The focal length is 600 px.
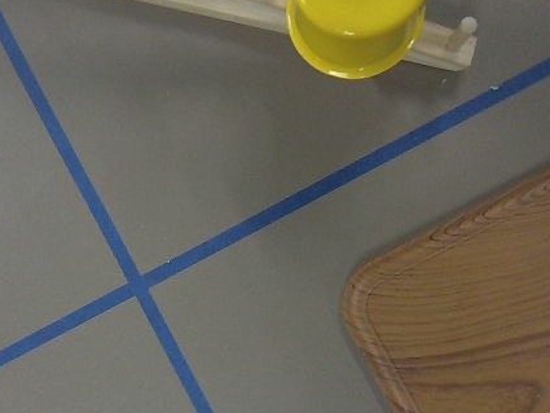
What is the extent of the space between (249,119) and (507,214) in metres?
0.171

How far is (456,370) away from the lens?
37.2 centimetres

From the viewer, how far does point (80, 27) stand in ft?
1.327

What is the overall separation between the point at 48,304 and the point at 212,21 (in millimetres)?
219

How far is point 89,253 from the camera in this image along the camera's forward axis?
398 mm

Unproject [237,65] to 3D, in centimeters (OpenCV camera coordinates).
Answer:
(-2.5, -9.2, 39.8)

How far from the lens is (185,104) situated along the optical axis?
15.72 inches

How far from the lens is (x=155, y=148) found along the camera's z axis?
399mm

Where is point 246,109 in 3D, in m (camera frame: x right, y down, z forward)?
(-0.019, -0.063, 0.397)

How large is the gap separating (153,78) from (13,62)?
0.098 meters

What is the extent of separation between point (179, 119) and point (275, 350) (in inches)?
6.49

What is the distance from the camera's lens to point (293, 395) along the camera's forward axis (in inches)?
15.36

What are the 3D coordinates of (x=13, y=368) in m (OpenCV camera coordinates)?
(-0.180, 0.111, 0.398)

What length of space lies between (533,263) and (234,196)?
0.189 m

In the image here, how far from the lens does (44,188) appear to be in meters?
0.401

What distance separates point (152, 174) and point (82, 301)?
3.87 inches

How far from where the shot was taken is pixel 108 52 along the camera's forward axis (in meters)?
0.403

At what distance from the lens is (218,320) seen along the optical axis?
394 mm
